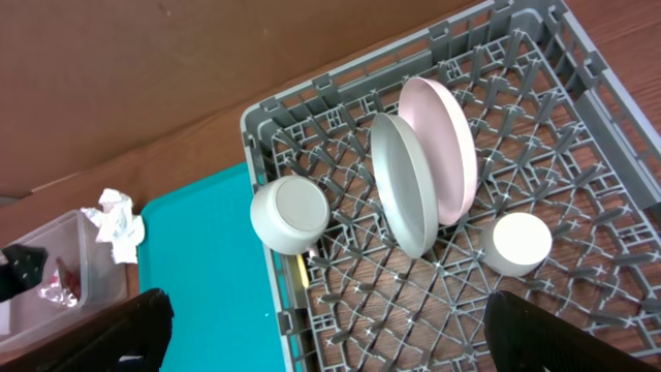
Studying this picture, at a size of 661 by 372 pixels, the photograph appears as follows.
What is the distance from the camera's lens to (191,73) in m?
0.60

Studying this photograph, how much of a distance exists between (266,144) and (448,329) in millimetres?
410

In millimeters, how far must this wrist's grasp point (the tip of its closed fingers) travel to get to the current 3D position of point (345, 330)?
422

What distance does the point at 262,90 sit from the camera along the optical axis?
2.240 ft

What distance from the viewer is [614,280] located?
15.72 inches

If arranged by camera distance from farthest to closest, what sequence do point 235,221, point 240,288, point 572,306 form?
point 235,221 → point 240,288 → point 572,306

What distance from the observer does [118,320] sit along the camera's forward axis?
7.2cm

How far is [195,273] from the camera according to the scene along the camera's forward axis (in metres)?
0.61

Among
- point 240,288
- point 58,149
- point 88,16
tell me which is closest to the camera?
point 88,16

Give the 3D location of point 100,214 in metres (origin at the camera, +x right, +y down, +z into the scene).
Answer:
(-0.431, 0.057, 0.630)

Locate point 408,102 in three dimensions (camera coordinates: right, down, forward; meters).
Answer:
(0.110, -0.111, 0.457)

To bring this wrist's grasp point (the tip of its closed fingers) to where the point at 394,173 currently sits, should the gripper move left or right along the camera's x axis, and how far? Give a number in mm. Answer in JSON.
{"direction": "right", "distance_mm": 93}

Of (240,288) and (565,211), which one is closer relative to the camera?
(565,211)

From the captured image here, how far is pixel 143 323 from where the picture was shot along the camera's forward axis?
0.265ft

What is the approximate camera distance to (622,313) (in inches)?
15.55

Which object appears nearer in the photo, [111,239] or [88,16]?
[88,16]

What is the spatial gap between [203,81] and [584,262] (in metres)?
0.66

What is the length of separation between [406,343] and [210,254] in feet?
1.22

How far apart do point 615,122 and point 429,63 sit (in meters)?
0.26

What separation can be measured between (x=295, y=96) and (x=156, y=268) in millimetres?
426

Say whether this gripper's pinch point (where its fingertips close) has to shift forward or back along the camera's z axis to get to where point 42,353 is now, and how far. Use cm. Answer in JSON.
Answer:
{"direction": "back", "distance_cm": 3.6}

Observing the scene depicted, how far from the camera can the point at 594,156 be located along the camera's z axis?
17.97 inches

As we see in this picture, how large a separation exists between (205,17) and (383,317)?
517mm

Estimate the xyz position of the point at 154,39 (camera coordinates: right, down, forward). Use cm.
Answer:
(-27.2, -22.7, 52.1)

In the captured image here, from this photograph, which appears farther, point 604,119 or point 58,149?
point 58,149

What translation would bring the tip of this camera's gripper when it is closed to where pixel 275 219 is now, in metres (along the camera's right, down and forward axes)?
(-0.070, 0.012, 0.354)

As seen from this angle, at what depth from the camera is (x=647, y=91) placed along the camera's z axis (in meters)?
0.46
